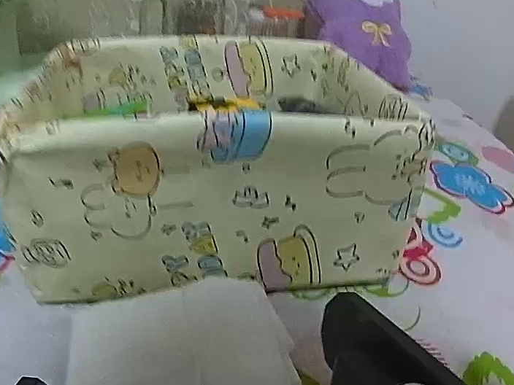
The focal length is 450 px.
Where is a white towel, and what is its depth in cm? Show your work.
Pixel: (181, 365)
Endpoints: (67, 382), (292, 345)
Size in pixels = √((292 − 67)² + (382 − 345)²) = 228 px
Physical size ≈ 8.9 cm
Depth = focal length × physical size / size in pixels = 450 × 8.9 / 228 = 17.6 cm
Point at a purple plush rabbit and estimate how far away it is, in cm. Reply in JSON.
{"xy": [355, 6], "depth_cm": 49.5}
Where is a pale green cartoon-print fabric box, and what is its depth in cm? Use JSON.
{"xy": [165, 197], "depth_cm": 18.2}
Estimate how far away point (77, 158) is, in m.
0.162
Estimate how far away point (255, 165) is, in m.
0.178
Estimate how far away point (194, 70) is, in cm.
28.6
